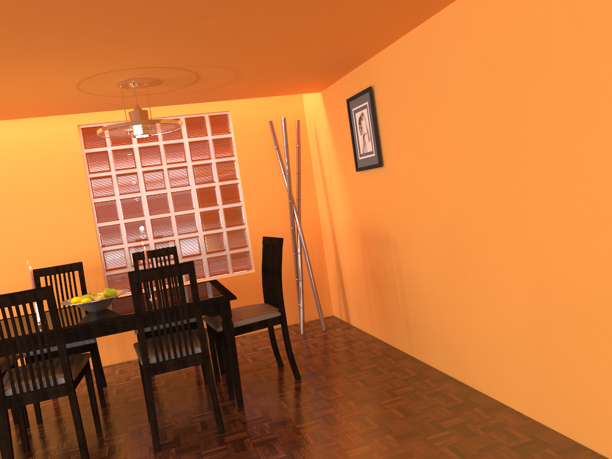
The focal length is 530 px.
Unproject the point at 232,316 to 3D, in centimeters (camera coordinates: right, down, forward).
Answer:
(-37, 43, 264)

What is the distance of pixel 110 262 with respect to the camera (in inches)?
150

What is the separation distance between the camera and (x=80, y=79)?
253 cm

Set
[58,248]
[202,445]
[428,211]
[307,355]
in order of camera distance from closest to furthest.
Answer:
[202,445] < [428,211] < [307,355] < [58,248]

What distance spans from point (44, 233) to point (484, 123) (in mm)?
2988

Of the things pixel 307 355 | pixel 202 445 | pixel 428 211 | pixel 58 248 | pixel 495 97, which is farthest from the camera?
pixel 58 248

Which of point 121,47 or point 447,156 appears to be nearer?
point 121,47

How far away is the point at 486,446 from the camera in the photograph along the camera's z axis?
197 centimetres

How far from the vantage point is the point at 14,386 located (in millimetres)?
2179

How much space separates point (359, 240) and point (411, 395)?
49.3 inches

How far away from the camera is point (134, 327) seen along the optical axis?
2.51 m

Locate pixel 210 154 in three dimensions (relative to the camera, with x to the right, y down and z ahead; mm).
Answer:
(-718, -565, 3995)

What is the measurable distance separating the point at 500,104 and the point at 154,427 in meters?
1.97

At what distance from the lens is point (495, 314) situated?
2.25m

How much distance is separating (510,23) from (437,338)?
61.5 inches

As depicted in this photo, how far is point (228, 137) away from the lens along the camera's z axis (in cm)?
403

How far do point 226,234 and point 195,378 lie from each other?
46.6 inches

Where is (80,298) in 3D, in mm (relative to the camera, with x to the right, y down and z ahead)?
(-1143, 350, 2684)

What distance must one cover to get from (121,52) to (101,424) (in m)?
1.84

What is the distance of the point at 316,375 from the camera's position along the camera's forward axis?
2.98 m

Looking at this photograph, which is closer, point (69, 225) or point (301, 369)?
point (301, 369)

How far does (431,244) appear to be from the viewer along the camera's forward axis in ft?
8.74

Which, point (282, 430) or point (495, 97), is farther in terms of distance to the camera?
point (282, 430)
